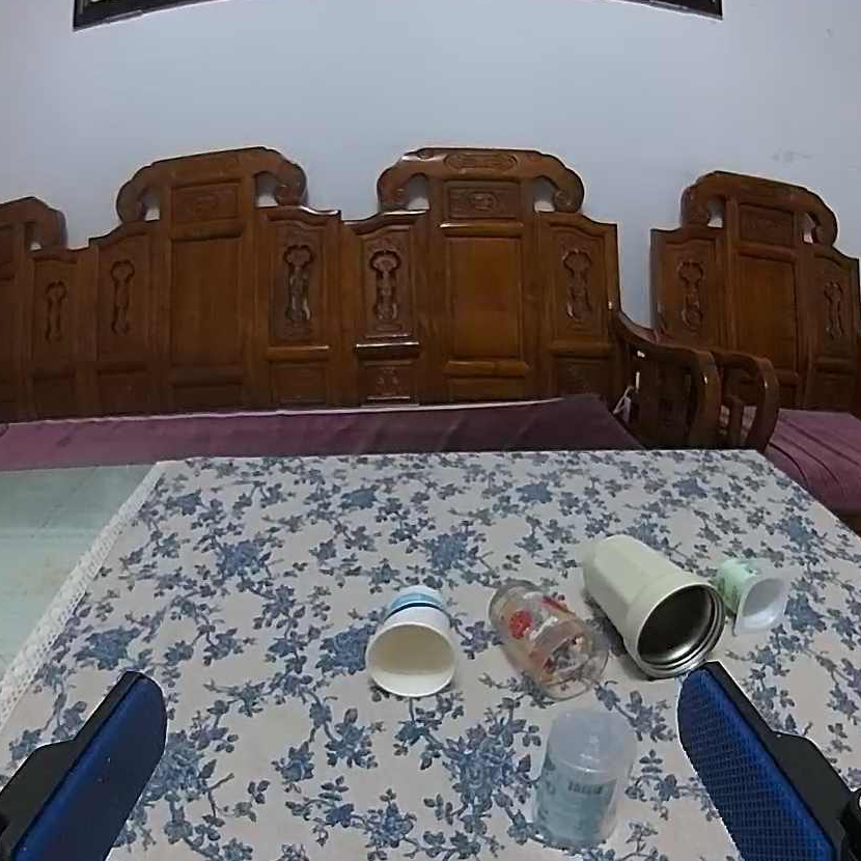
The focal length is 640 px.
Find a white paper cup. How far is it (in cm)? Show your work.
Location: (411, 651)
Endpoints: (369, 642), (455, 642)
Size in the image = 455 - 369 = 86 px
Real size ≈ 6.7 cm
Distance from the camera = focal length * real size / size in the image = 640 * 6.7 / 86 = 49.9 cm
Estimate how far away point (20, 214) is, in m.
1.43
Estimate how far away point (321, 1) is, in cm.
128.4
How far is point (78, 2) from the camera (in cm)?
120.4
